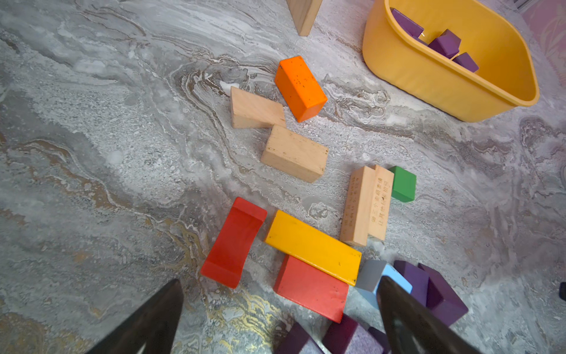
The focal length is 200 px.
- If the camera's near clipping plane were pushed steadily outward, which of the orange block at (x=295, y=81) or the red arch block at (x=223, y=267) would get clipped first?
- The red arch block.
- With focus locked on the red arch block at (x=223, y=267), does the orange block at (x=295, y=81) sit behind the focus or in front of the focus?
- Behind the focus.
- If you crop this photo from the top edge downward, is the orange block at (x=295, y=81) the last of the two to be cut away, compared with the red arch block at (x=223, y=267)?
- No.
